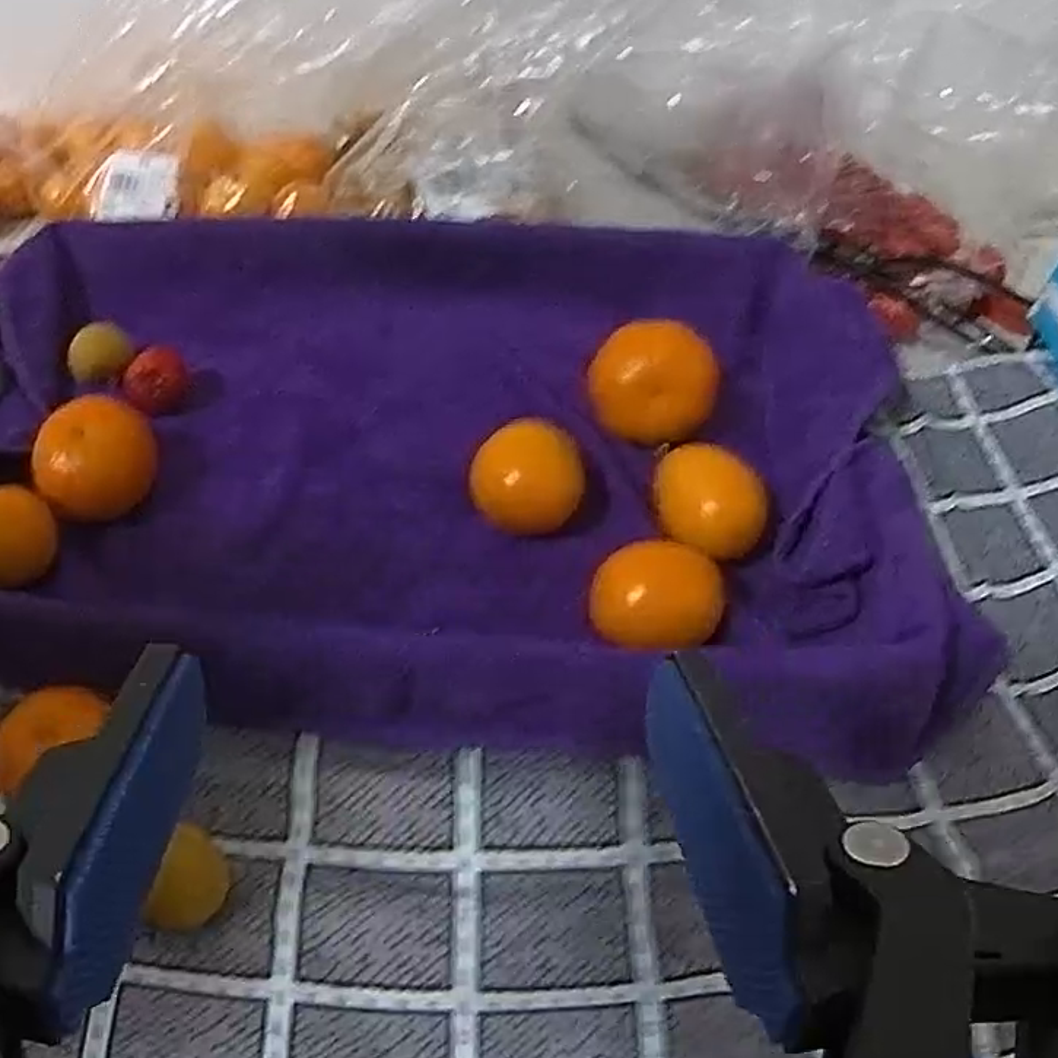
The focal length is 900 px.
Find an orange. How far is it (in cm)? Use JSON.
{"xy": [647, 381], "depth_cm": 28.3}
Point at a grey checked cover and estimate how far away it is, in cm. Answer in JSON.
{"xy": [453, 1026], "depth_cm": 17.1}
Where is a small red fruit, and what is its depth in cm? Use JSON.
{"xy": [153, 381], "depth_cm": 31.1}
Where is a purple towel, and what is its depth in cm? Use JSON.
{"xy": [307, 546], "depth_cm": 27.4}
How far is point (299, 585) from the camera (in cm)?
26.3
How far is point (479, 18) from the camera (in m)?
0.362
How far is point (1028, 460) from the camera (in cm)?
28.5
